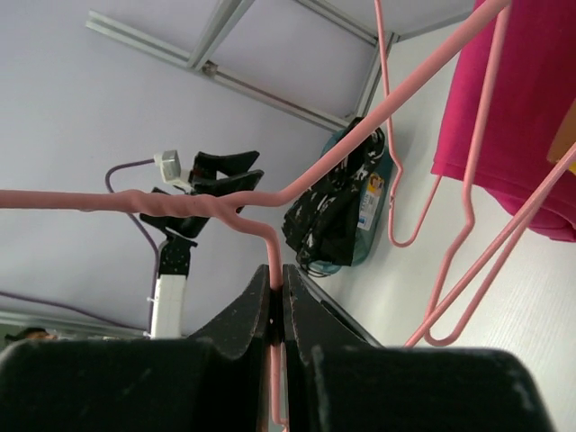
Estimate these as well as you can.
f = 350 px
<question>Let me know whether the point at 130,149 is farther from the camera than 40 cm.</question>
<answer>yes</answer>
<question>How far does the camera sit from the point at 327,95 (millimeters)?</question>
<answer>1021 mm or so.</answer>
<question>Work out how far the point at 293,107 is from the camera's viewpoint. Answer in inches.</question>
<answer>I'd estimate 37.1 in.</answer>
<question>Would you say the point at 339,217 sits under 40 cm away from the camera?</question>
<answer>no</answer>
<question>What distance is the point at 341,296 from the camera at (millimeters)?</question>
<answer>Close to 881 mm.</answer>
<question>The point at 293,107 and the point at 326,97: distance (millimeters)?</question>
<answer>approx 136 mm</answer>
